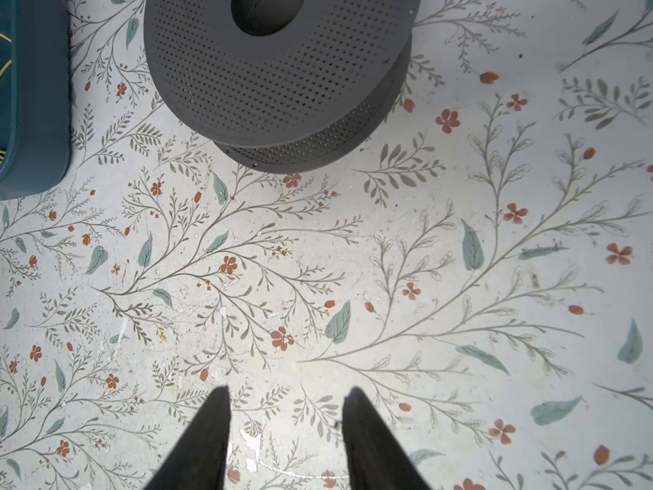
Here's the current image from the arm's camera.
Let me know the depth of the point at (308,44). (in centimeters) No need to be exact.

~19 centimeters.

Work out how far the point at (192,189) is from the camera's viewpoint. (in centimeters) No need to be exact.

~26 centimeters.

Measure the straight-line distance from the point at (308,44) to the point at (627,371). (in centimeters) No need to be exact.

~28 centimeters.

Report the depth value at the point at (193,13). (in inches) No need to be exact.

~8 inches.

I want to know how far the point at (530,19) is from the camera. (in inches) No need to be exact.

~9 inches.

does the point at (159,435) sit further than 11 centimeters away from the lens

Yes.

